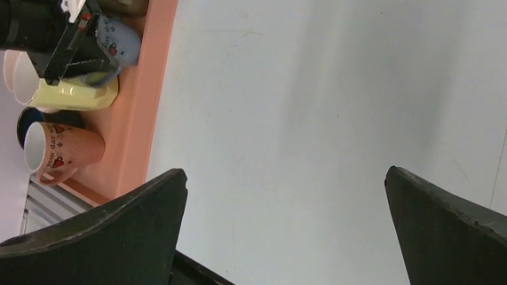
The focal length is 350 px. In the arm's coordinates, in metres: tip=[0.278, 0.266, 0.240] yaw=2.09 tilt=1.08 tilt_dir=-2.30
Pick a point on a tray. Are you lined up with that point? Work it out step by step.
Tray: pixel (125, 124)
Going straight down, the gripper lands at: (402, 173)
Offset right in the picture ≈ -0.394 m
Offset up in the picture ≈ 0.072 m
Picture right, in the arm's axes = (cos(yaw), sin(yaw)) = (cos(2.09), sin(2.09)) = (-0.496, 0.868)
Picture up, in the arm's axes = (-sin(yaw), cos(yaw)) = (-0.868, -0.496)
Move = offset right × picture right + offset up × picture up = -0.394 × (-0.496, 0.868) + 0.072 × (-0.868, -0.496) = (0.133, -0.378) m
Goal = tip + move = (0.278, 0.266) + (0.133, -0.378) = (0.411, -0.112) m
Length of the move = √(0.133² + (-0.378)²) = 0.401 m
Lined up (within 0.02 m)? 0.401 ≥ 0.02, so no
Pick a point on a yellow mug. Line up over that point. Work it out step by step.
Yellow mug: pixel (69, 94)
Going straight down, the gripper lands at: (402, 173)
Offset right in the picture ≈ -0.385 m
Offset up in the picture ≈ 0.101 m
Picture right, in the arm's axes = (cos(yaw), sin(yaw)) = (cos(2.09), sin(2.09)) = (-0.496, 0.868)
Picture up, in the arm's axes = (-sin(yaw), cos(yaw)) = (-0.868, -0.496)
Move = offset right × picture right + offset up × picture up = -0.385 × (-0.496, 0.868) + 0.101 × (-0.868, -0.496) = (0.103, -0.384) m
Goal = tip + move = (0.278, 0.266) + (0.103, -0.384) = (0.381, -0.118) m
Length of the move = √(0.103² + (-0.384)²) = 0.398 m
Lined up before moving (within 0.02 m)? 0.398 ≥ 0.02, so no
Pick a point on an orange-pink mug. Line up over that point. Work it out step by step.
Orange-pink mug: pixel (58, 149)
Going straight down, the gripper lands at: (402, 173)
Offset right in the picture ≈ -0.433 m
Offset up in the picture ≈ 0.032 m
Picture right, in the arm's axes = (cos(yaw), sin(yaw)) = (cos(2.09), sin(2.09)) = (-0.496, 0.868)
Picture up, in the arm's axes = (-sin(yaw), cos(yaw)) = (-0.868, -0.496)
Move = offset right × picture right + offset up × picture up = -0.433 × (-0.496, 0.868) + 0.032 × (-0.868, -0.496) = (0.187, -0.392) m
Goal = tip + move = (0.278, 0.266) + (0.187, -0.392) = (0.465, -0.126) m
Length of the move = √(0.187² + (-0.392)²) = 0.434 m
Lined up before moving (within 0.02 m)? 0.434 ≥ 0.02, so no
